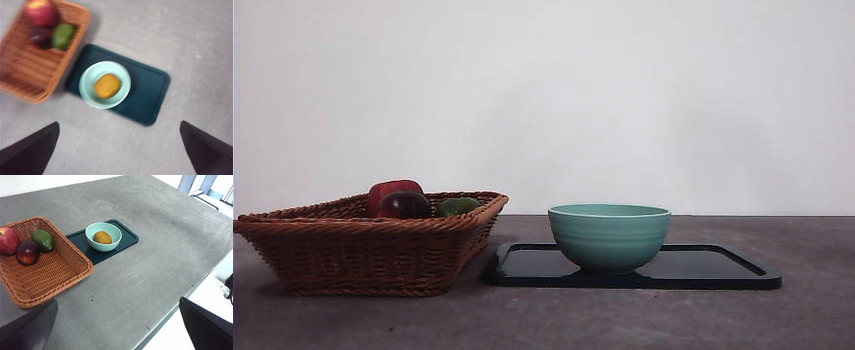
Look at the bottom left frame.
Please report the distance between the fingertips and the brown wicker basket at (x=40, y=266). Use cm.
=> Estimated at 41.4 cm.
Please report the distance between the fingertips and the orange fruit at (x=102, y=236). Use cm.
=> Estimated at 44.1 cm.
